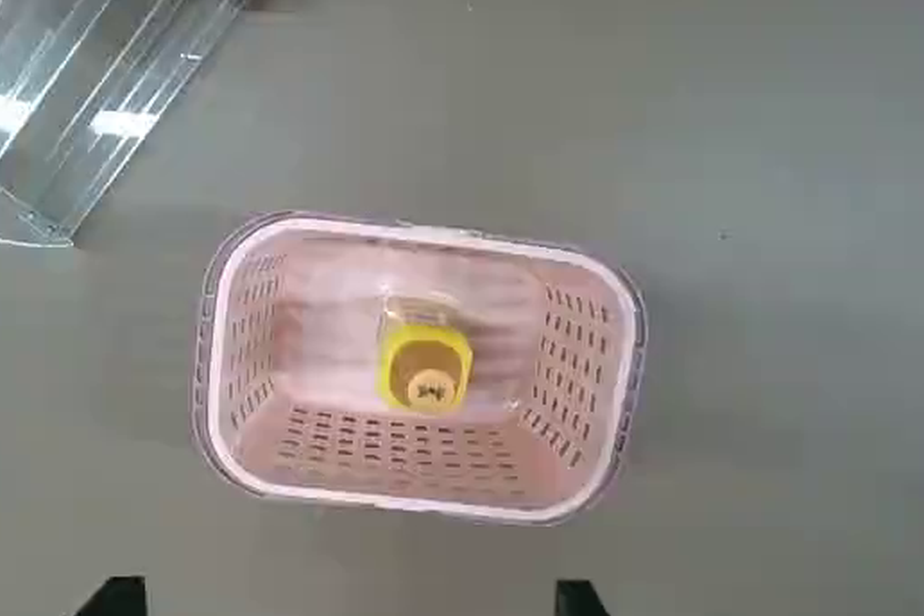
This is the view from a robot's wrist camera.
[request] Given that the yellow drink won't move, must the pink basket at column 256, row 444 go left or right to reach it?
[reply] Right
[request] Moving the gripper 80 cm ahead, are its fingertips carried past the pink basket at column 256, row 444?
[reply] Yep
